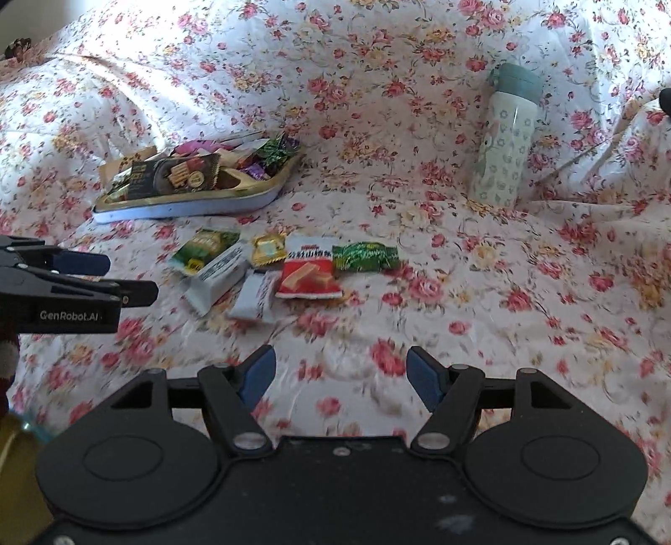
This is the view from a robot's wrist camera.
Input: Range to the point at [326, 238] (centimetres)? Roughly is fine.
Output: 28 centimetres.
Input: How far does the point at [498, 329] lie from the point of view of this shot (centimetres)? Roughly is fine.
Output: 21 centimetres.
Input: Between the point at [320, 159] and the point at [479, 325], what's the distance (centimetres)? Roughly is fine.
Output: 35 centimetres.
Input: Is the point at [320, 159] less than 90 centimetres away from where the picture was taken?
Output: Yes.
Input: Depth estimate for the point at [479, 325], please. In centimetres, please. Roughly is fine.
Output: 21 centimetres.
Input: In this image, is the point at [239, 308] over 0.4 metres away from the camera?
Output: No.
